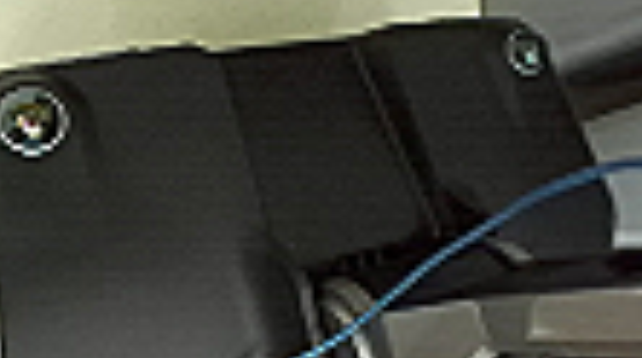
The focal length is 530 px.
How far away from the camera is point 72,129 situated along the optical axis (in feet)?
1.342

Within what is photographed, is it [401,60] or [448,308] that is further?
[401,60]

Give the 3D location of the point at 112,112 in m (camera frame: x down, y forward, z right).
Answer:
(-0.057, 0.428, -0.176)

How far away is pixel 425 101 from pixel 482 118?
0.074 m

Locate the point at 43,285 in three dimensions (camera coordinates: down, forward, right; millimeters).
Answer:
(82, 378, -211)

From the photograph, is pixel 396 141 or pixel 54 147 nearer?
pixel 54 147

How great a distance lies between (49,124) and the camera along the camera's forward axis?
39.6 cm

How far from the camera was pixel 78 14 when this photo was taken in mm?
701

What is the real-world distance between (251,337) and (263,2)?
1.948 feet

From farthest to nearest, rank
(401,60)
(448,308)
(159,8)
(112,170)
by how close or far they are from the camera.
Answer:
(159,8)
(401,60)
(112,170)
(448,308)

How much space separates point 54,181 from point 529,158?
0.485 m

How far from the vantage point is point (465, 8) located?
1.027 meters

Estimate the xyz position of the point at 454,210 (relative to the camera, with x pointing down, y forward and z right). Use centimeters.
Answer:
(3.2, 54.1, 13.0)

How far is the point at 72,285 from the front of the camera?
385mm

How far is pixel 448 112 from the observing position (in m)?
0.575

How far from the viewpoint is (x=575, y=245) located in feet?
1.959

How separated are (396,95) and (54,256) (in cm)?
36.8

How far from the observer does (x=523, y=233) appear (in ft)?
1.867

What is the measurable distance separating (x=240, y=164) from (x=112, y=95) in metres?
0.124

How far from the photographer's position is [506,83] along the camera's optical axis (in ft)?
2.043

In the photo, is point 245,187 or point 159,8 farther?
point 159,8

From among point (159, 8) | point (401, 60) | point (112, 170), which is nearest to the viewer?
point (112, 170)

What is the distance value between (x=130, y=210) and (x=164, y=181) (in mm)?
37
